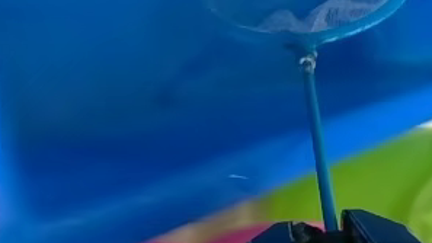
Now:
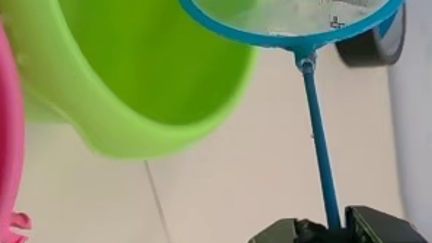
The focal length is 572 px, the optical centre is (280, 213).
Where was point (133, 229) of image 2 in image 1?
out of view
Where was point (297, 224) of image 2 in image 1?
on the gripper
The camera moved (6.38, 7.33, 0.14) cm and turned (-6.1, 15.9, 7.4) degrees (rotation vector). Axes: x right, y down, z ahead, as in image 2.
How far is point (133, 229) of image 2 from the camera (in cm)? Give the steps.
Same point in image 1: out of view, so can't triangulate
Depth: about 30.0 cm
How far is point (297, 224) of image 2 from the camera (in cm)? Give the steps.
Same point in image 1: it moves with the camera, so can't triangulate
Depth: about 8.7 cm
